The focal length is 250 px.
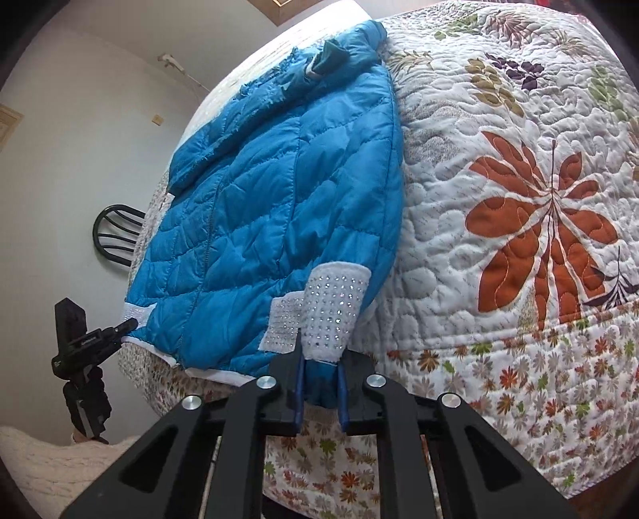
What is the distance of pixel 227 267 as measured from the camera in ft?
0.685

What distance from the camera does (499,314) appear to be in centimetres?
11.2

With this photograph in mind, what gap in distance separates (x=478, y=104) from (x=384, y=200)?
152 millimetres

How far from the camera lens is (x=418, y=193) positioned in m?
0.152

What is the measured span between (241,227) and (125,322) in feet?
0.864

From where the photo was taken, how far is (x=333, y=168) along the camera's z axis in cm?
16.6

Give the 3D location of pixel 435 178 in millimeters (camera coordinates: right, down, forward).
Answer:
(79, -64, 147)

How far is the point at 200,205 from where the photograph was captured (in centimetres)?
29.7

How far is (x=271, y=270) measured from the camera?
17.5 cm

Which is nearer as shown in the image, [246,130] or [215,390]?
[215,390]

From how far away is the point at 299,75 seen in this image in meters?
0.238

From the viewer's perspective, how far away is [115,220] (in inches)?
40.79

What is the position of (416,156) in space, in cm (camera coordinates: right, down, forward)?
(7.2, -8.6, 15.9)

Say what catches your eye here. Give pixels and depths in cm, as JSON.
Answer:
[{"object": "white studded cuff", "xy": [332, 308], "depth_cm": 10.0}, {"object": "dark chair", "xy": [116, 236], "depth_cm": 103.6}]

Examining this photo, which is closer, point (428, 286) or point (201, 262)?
point (428, 286)

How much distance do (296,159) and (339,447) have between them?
223 millimetres

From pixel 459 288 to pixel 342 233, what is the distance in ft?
0.246

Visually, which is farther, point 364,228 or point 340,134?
point 340,134
